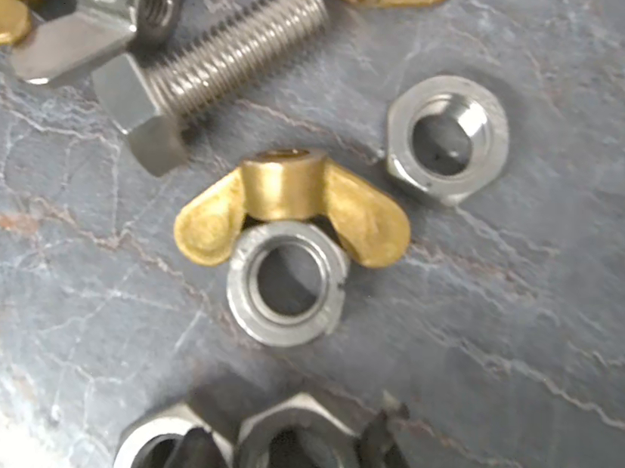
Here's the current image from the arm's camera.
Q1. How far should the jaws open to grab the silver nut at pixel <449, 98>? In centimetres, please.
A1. Approx. 2.4 centimetres.

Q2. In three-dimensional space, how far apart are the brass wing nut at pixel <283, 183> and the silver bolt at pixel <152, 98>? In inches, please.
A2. Approx. 1.2 inches.

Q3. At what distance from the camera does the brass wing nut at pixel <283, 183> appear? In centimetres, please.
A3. Approx. 10.0 centimetres.

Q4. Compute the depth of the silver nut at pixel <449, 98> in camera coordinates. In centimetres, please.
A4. Approx. 10.6 centimetres.

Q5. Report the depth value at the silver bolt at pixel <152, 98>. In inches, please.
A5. Approx. 3.9 inches.

